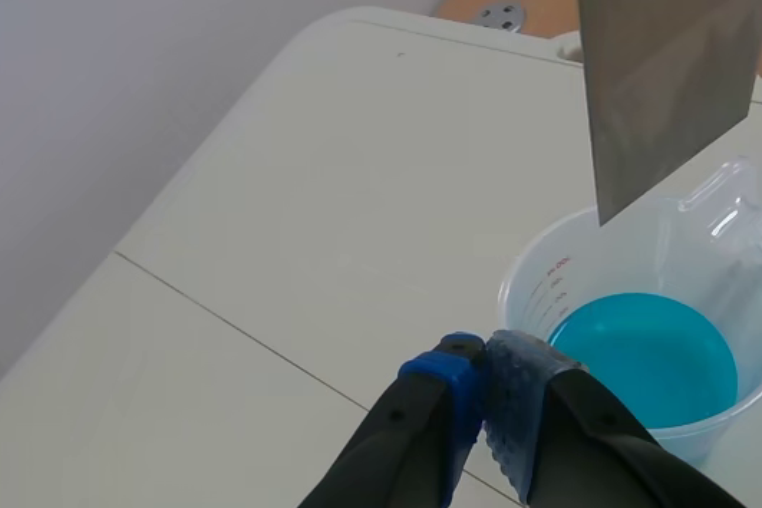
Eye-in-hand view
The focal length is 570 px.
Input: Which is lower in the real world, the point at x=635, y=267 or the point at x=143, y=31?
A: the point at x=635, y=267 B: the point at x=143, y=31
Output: B
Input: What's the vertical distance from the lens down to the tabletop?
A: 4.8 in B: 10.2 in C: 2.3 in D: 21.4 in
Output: B
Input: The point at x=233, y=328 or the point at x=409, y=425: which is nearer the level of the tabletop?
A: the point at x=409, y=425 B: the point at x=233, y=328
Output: B
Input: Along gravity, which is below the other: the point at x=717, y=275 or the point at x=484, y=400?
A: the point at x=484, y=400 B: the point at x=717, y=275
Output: B
